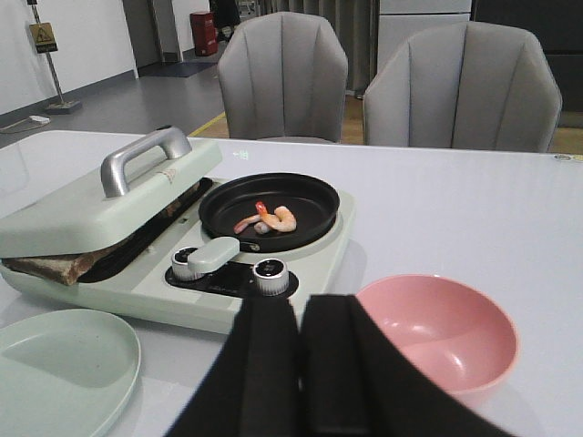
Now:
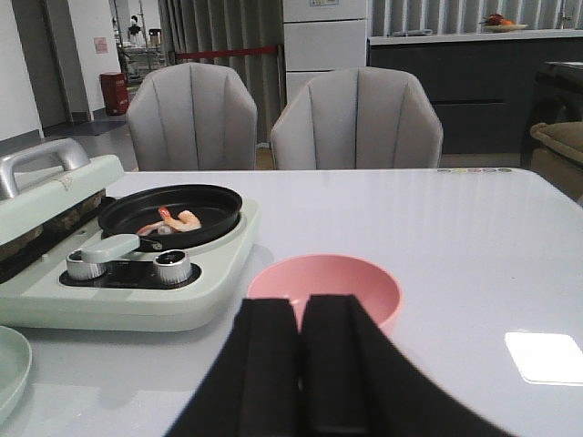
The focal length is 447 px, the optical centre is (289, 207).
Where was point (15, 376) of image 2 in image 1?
[126, 368]
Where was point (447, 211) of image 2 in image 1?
[565, 214]
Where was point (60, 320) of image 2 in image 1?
[166, 317]
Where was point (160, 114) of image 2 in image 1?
[250, 67]
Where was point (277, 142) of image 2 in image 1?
[370, 107]
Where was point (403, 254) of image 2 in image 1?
[511, 267]
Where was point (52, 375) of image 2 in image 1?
[158, 369]
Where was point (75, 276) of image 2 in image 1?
[179, 276]
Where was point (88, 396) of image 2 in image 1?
hidden
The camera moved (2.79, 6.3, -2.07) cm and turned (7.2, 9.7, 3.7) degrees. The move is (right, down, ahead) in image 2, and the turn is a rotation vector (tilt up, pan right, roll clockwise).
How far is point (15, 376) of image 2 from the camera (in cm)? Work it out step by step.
Same point in image 1: (126, 368)
Lens distortion: small
Corrected for the turn = (126, 368) rotated by (-7.2, -9.7, -3.7) degrees = (35, 466)
Disparity in y = 466 - 376 = 90 px
Pixels from centre = 466 - 207 = 259 px
Depth = (focal length * move down - pixels from centre * move ahead) / disparity = (447 * 6.3 - 259 * (-2.07)) / 90 = (2816.1 - (-536.13)) / 90 = 3352.23 / 90 = 37.2 cm
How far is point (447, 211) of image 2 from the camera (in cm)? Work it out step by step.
Same point in image 1: (565, 214)
Lens distortion: small
Corrected for the turn = (565, 214) rotated by (-7.2, -9.7, -3.7) degrees = (473, 254)
Disparity in y = 254 - 211 = 43 px
Pixels from centre = 254 - 207 = 47 px
Depth = (focal length * move down - pixels from centre * move ahead) / disparity = (447 * 6.3 - 47 * (-2.07)) / 43 = (2816.1 - (-97.29)) / 43 = 2913.39 / 43 = 67.8 cm
